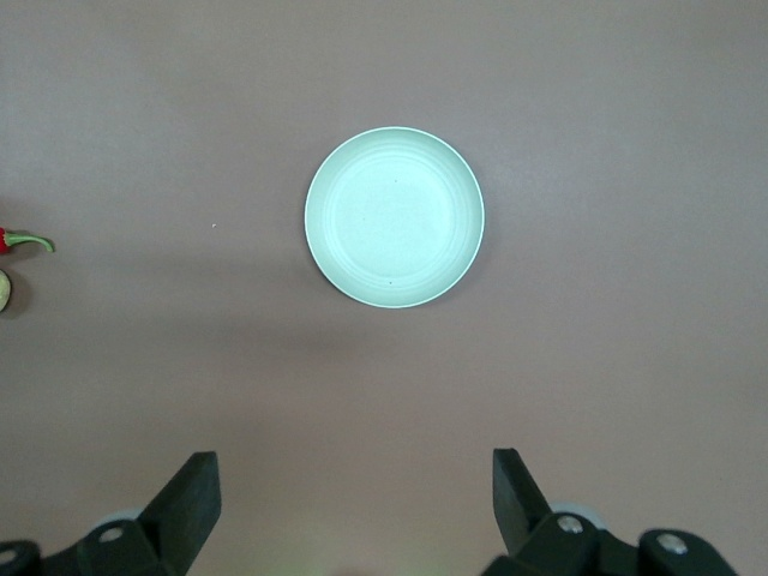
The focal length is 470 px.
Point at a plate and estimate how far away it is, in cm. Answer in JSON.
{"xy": [393, 213], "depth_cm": 59.8}
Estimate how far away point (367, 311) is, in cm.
62.4
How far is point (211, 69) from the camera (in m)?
0.583
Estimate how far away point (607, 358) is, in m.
0.626
